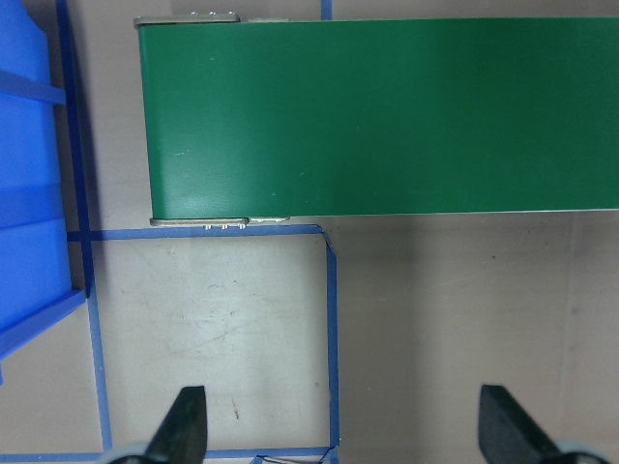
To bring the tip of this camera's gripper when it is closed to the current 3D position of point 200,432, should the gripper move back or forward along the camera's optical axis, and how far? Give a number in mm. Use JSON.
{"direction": "back", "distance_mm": 21}

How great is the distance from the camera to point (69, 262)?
1.445 ft

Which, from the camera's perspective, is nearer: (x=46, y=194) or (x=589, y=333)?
(x=46, y=194)

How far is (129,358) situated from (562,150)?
44.6 centimetres

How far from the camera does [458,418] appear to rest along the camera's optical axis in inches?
18.57

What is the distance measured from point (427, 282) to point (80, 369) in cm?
36.4

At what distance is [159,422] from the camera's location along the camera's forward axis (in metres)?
0.470

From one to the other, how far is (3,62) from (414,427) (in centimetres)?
49.7

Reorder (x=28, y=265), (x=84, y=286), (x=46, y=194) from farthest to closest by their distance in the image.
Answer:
1. (x=84, y=286)
2. (x=46, y=194)
3. (x=28, y=265)

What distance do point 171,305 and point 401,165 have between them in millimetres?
264

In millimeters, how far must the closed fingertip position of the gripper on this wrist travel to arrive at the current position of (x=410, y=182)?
236

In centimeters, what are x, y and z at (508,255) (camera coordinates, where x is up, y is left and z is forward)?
(-2.2, -19.4, 44.4)

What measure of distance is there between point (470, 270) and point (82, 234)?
0.383 m

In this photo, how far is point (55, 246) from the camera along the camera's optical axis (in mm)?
414

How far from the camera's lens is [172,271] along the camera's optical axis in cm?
44.4

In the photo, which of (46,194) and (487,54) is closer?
(487,54)

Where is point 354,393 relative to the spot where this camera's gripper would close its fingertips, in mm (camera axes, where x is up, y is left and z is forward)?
(-109, -32, 306)

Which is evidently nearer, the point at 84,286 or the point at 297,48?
the point at 297,48

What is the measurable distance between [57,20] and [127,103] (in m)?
0.094

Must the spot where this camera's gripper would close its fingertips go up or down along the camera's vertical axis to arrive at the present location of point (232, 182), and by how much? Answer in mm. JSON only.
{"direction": "up", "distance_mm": 99}

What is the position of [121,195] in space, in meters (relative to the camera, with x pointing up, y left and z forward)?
(0.037, 0.183, 0.432)

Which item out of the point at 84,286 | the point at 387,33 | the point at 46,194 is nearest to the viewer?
the point at 387,33

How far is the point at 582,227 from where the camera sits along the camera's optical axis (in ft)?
1.443

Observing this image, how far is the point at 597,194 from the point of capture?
14.39 inches

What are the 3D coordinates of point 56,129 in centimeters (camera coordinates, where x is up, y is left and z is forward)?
(9.8, 24.0, 42.0)

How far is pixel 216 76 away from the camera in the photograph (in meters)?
0.350

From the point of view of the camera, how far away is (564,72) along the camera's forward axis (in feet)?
1.157
